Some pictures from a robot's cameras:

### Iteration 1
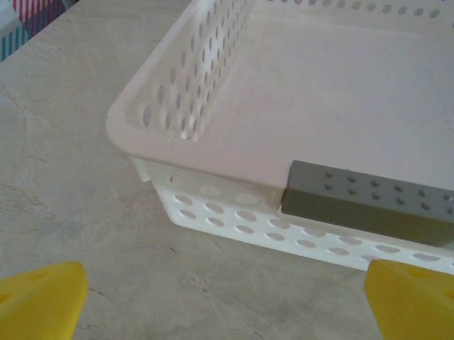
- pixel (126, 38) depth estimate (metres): 0.295
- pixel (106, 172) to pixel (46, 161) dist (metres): 0.045

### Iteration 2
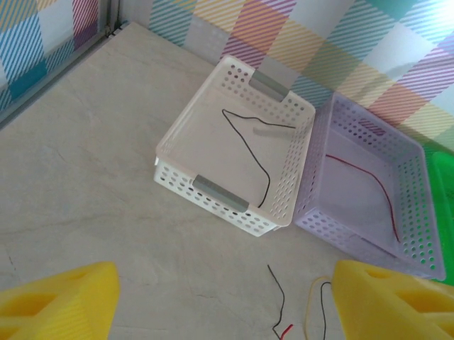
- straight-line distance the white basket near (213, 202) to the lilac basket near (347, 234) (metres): 0.224
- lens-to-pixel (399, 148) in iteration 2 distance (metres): 0.660

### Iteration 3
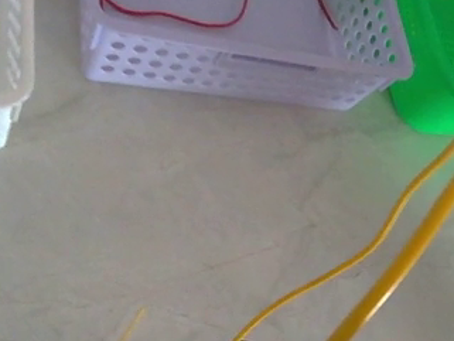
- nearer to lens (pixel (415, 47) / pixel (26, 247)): pixel (26, 247)
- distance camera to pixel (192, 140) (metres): 0.429
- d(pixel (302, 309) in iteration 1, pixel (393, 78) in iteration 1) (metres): 0.213

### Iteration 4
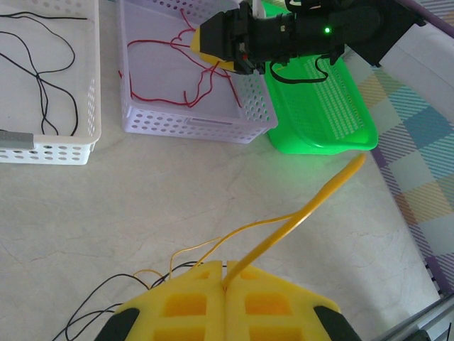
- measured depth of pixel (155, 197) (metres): 0.406

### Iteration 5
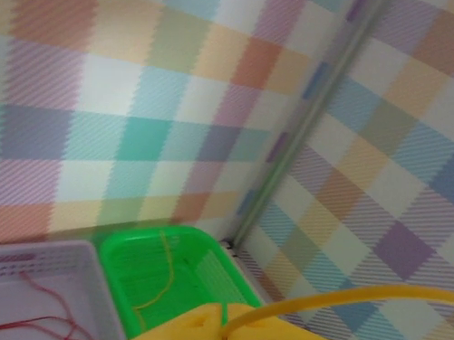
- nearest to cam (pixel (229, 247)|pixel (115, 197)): pixel (115, 197)
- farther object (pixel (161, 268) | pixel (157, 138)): pixel (161, 268)
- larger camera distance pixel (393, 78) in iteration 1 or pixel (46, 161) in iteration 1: pixel (393, 78) in iteration 1
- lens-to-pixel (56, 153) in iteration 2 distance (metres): 0.395
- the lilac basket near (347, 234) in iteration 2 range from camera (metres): 0.442
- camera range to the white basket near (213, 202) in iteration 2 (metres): 0.405
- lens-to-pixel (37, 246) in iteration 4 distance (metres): 0.312
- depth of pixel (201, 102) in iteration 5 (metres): 0.646
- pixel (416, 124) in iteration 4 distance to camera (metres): 0.733
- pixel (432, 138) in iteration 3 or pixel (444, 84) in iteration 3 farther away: pixel (432, 138) in iteration 3
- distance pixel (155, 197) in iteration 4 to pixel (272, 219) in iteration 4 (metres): 0.207
